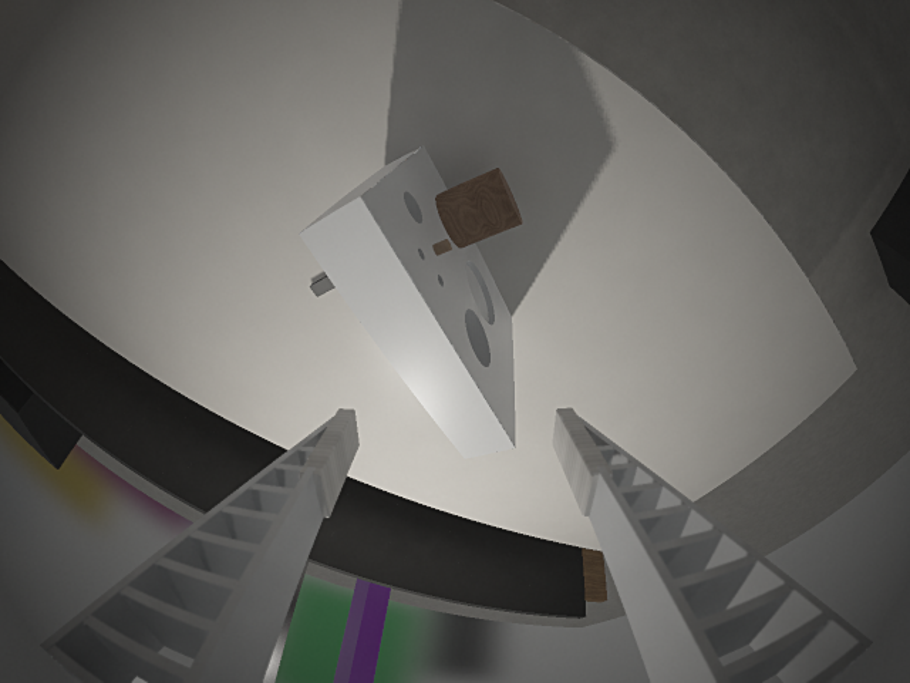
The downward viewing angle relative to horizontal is 52°.
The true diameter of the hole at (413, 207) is 2.0 centimetres.
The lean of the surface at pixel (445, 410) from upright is 90°.
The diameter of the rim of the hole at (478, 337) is 3.7 centimetres.
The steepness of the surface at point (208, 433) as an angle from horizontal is 90°.
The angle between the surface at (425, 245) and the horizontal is 89°.
